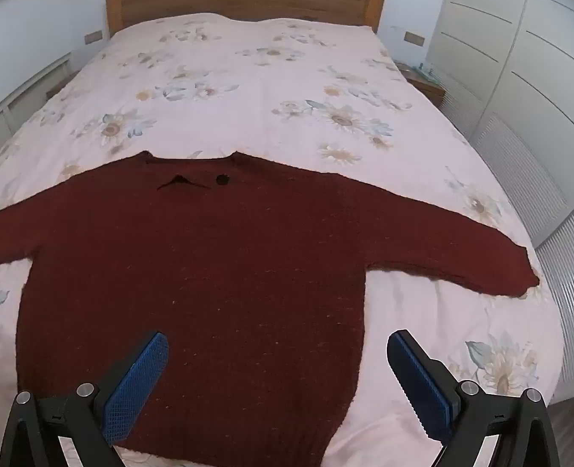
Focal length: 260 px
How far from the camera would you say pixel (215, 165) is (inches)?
The estimated depth of pixel (215, 165) from the camera is 16.6in.
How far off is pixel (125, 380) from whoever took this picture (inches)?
Pixel (125, 380) has a depth from the camera of 2.5in.
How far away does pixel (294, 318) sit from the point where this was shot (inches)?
Seen from the camera, pixel (294, 318) lies at a depth of 11.2in.
